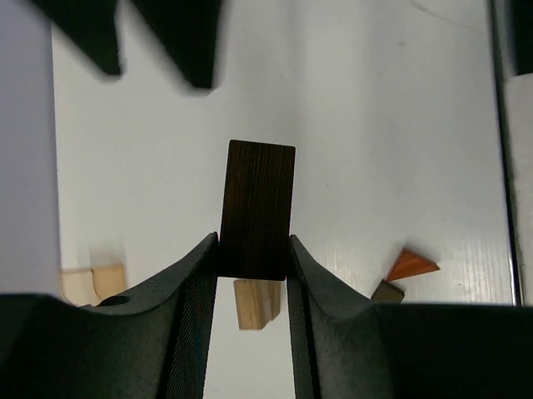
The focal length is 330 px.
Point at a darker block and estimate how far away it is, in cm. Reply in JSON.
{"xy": [260, 172], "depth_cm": 14.3}
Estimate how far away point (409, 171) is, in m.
0.392
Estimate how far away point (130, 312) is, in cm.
6.2
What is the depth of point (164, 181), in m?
0.520
